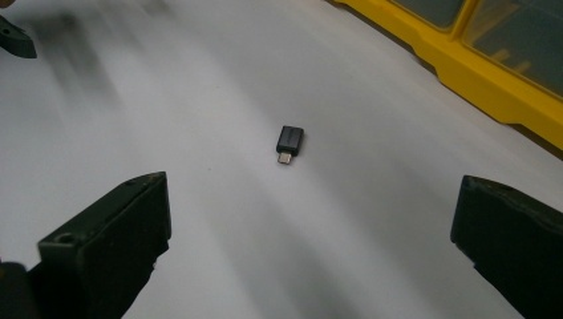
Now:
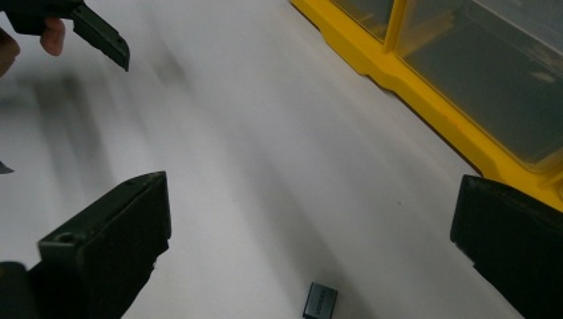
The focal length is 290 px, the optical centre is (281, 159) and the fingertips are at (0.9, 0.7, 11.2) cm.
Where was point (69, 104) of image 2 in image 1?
[66, 33]
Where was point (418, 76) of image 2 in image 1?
out of view
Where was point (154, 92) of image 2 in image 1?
[146, 25]
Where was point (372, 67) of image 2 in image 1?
out of view
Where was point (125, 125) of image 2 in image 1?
[123, 51]
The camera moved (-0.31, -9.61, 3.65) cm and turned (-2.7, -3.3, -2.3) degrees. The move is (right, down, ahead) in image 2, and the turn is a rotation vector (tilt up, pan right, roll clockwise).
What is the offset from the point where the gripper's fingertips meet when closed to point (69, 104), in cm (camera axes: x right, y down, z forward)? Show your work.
In image 1: (66, 33)
Lens distortion: small
With the camera's turn undone = (66, 33) rotated by (2.7, 3.3, 2.3) degrees = (92, 14)
Parallax in y = 14 - 104 = -90 px
Pixels from centre = 14 - 159 = -145 px
Depth = (focal length * move down - pixels from centre * move ahead) / parallax = (290 * (-9.61) - (-145) * 3.65) / (-90) = (-2786.9 - (-529.25)) / (-90) = -2257.65 / (-90) = 25.1 cm
Right of the camera ≈ -18.5 cm
Down from the camera ≈ -4.8 cm
From the fingertips = (right, down, depth) - fingertips = (-18.5, -4.8, 25.1) - (0.9, 0.7, 11.2) = (-19.4, -5.5, 13.9) cm
Is that point where the fingertips would close? no
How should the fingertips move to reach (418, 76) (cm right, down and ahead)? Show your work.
In image 1: out of view, so can't triangulate
Depth ≈ 18.8 cm
Right of the camera = (x - centre x) * depth / focal length = (418 - 281) * 18.8 / 290 = 8.9 cm
Down from the camera = (y - centre y) * depth / focal length = (76 - 159) * 18.8 / 290 = -5.4 cm
From the fingertips = (right, down, depth) - fingertips = (8.9, -5.4, 18.8) - (0.9, 0.7, 11.2) = (8.0, -6.1, 7.6) cm
Is that point where the fingertips would close? no
